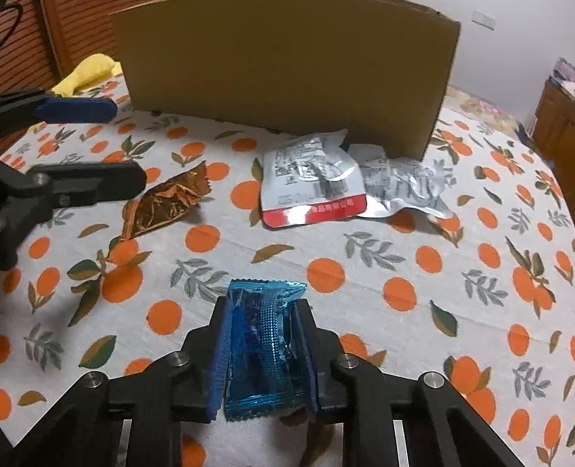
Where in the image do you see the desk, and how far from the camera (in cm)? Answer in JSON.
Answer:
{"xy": [476, 295], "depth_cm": 14.2}

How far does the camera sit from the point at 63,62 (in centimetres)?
52.4

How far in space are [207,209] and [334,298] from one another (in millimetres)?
95

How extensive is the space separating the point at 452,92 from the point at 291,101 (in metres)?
1.275

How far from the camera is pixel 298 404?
10.3 cm

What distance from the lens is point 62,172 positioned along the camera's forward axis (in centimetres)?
8.9

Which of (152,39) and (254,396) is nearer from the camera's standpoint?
(254,396)

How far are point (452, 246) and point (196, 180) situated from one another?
166 mm

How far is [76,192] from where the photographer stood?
90 mm

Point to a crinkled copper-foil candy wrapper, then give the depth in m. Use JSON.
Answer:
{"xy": [165, 201], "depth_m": 0.160}

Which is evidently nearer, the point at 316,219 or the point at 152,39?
the point at 316,219

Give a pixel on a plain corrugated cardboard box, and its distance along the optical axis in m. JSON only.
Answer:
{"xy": [286, 66], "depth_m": 0.184}

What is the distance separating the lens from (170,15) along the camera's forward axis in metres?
0.169

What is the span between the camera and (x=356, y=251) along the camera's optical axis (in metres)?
0.160

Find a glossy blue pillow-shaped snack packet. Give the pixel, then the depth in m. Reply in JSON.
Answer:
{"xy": [259, 342], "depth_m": 0.106}

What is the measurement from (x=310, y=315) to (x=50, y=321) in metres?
0.146

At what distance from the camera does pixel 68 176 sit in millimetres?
91

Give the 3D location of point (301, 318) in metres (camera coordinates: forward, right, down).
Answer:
(0.101, 0.005, 0.031)

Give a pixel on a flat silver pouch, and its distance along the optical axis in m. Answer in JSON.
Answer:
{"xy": [310, 184], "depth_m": 0.175}

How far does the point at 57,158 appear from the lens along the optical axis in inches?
8.59

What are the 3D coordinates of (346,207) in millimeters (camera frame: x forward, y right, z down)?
(173, 36, -16)

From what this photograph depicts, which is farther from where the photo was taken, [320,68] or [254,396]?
[320,68]
